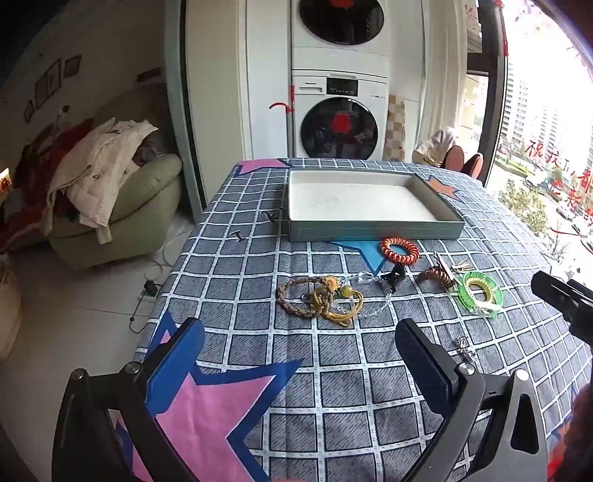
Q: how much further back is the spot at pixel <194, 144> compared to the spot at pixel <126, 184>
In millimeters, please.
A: 230mm
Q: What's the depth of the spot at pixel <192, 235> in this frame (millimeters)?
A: 338mm
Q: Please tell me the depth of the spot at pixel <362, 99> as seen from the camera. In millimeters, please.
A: 1116mm
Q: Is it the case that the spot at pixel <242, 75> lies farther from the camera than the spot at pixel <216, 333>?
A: yep
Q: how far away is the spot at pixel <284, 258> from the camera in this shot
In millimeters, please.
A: 293mm
